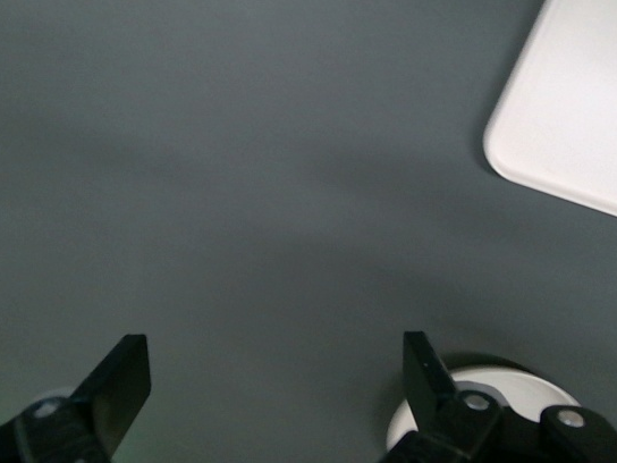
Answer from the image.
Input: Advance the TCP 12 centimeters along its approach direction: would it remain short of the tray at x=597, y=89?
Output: Yes.
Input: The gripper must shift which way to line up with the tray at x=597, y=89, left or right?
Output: I'm going with right.
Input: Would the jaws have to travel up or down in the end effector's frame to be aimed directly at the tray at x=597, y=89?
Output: You'd move up.
